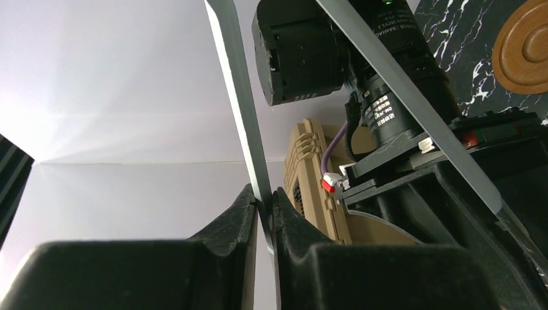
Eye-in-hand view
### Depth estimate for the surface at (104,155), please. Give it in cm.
The camera is 82.8 centimeters from the surface at (104,155).

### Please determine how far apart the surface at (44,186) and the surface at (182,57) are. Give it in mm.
Somewhere around 592 millimeters.

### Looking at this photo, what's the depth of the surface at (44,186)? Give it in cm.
I'd say 80.6 centimeters.

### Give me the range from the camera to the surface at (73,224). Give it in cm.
The surface at (73,224) sits about 75.7 centimeters away.

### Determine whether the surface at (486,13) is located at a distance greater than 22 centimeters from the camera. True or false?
true

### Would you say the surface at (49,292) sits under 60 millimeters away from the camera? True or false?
true

